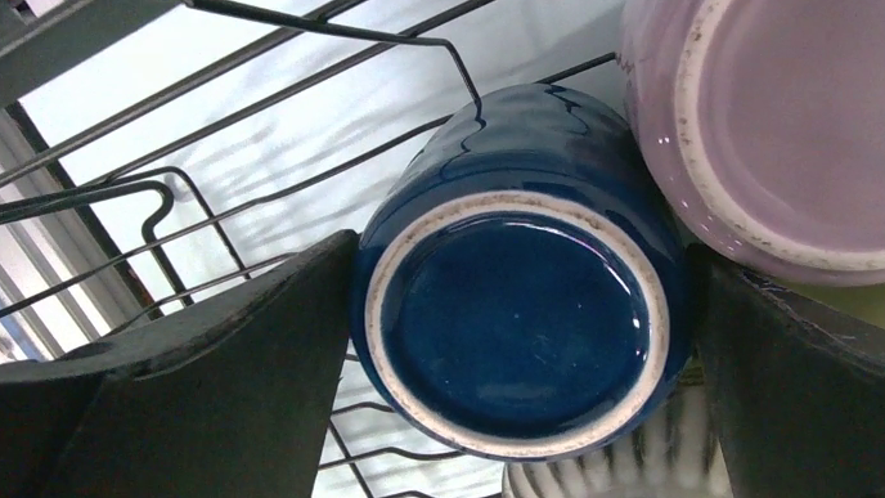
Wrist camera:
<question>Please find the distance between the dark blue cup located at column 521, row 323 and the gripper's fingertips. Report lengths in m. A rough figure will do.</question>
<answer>about 0.03 metres</answer>
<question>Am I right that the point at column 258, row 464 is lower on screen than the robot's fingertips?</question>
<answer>yes</answer>
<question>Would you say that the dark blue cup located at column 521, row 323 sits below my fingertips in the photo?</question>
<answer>yes</answer>
